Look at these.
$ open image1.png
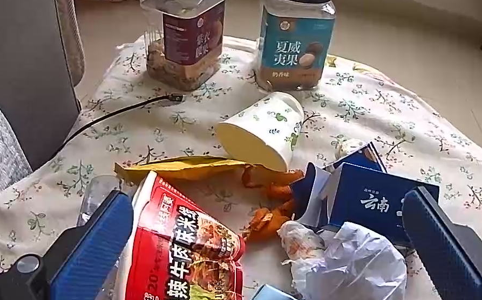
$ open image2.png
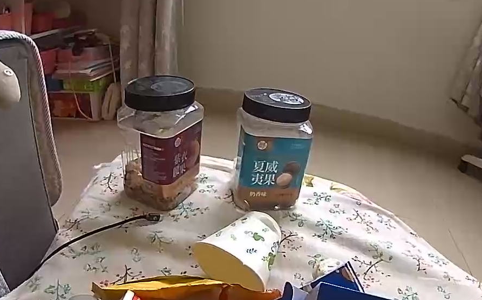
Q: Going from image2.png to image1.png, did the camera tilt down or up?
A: Down.
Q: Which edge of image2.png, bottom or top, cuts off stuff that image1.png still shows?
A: Bottom.
